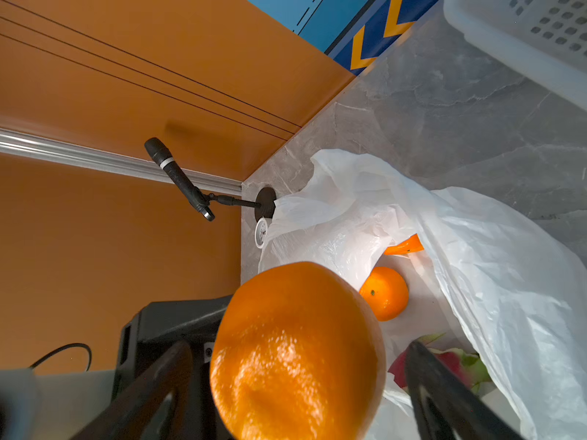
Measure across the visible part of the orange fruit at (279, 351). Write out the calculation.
True size: about 6.3 cm
Edges: (213, 351), (384, 351)
Size in the image = 384 - 213 = 171 px
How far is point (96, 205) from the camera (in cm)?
71.0
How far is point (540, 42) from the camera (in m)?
0.28
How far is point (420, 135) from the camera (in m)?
0.39
